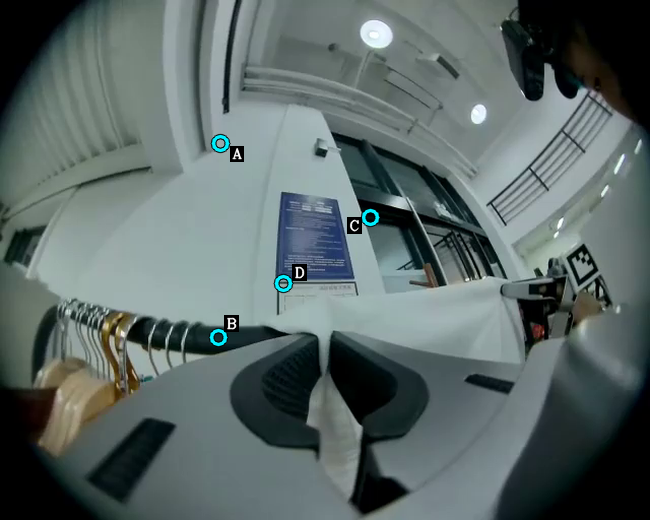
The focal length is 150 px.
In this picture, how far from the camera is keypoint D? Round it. Looks like 51 cm.
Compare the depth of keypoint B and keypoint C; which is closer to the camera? Going with keypoint B.
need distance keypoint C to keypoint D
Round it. I get 124 cm.
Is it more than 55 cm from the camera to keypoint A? Yes.
